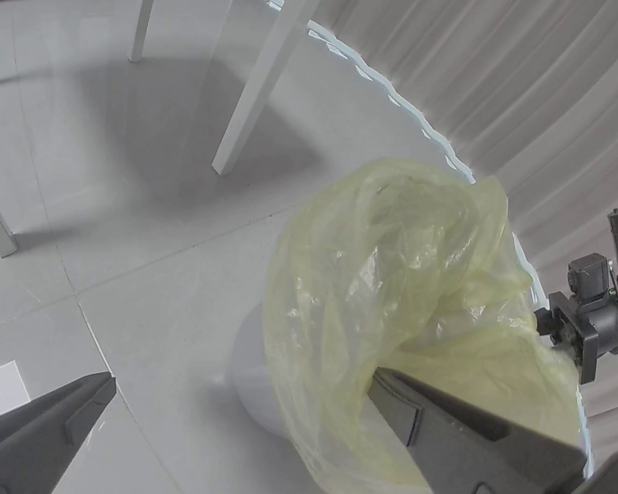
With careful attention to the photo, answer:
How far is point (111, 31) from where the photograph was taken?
46.6cm

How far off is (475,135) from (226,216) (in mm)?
1280

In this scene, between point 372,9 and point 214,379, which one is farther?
point 372,9

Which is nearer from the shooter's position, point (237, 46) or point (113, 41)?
point (113, 41)

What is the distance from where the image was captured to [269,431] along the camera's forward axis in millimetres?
291

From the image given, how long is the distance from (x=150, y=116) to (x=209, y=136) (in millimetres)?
115

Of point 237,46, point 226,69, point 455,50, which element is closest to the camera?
point 226,69

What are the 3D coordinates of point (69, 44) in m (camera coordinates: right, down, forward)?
(-0.507, -0.474, 0.372)

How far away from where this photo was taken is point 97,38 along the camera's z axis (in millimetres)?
428

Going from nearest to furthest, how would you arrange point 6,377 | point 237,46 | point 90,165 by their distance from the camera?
point 6,377, point 90,165, point 237,46

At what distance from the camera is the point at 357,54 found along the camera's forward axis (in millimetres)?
1331

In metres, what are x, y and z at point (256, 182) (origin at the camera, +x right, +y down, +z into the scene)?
(-0.087, -0.112, 0.465)

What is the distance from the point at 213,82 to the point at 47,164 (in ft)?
1.392

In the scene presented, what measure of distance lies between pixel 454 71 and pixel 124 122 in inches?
54.62

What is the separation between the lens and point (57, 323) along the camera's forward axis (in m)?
0.205

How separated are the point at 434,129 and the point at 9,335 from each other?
1584mm

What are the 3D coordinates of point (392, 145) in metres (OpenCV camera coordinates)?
(0.291, -0.334, 0.912)

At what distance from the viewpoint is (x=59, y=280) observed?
22.2cm

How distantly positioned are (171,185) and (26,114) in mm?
290

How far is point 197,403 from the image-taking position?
259mm

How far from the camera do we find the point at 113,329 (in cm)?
24.0

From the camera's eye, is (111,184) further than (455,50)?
No

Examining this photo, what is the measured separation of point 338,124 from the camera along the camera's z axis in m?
0.769
